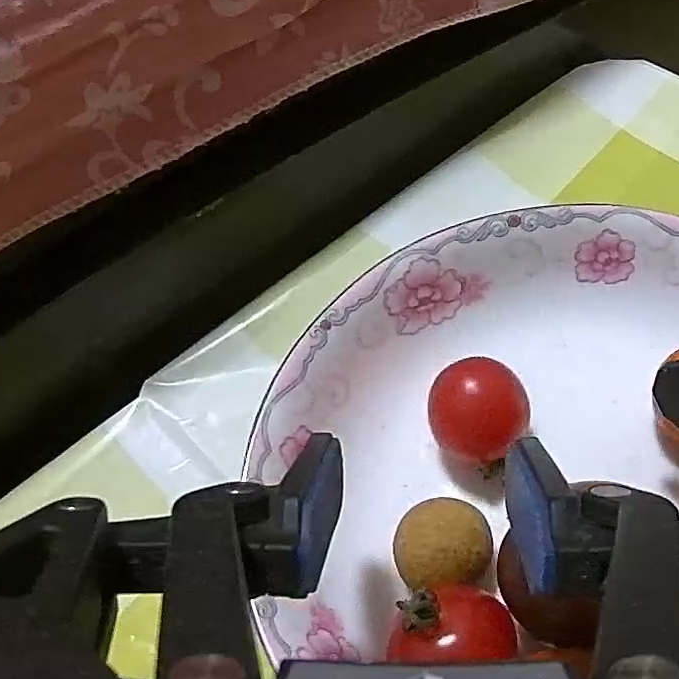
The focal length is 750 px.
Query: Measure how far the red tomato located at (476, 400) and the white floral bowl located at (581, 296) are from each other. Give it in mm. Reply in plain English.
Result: It's about 59 millimetres.
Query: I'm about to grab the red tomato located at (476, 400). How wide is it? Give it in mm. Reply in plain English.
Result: I'd estimate 27 millimetres.
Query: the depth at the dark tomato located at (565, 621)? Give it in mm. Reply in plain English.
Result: I'd say 143 millimetres.
